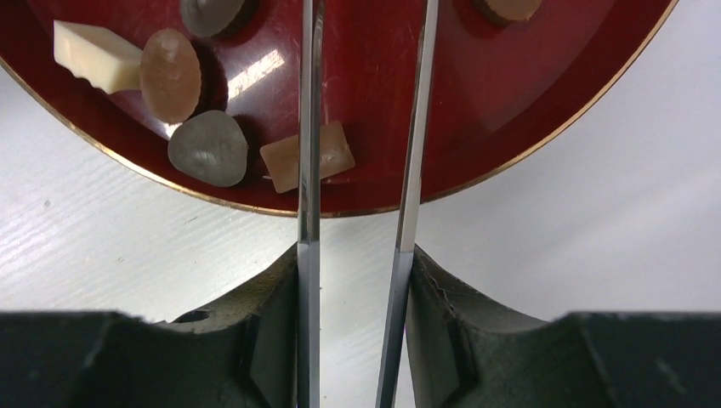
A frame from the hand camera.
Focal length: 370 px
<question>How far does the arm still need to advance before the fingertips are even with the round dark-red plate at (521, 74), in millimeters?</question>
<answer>About 67 millimeters along the axis.</answer>
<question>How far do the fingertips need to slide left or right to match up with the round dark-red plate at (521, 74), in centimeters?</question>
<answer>7.4 centimeters right or so.</answer>
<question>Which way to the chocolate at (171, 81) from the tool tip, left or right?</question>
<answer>From what I can see, left.</answer>
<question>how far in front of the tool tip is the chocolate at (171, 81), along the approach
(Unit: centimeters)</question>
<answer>It's 5.0 centimeters.</answer>
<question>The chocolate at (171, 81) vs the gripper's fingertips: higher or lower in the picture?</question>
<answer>In the picture, the chocolate at (171, 81) appears higher than the gripper's fingertips.</answer>
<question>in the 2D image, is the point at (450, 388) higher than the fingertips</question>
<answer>No.</answer>
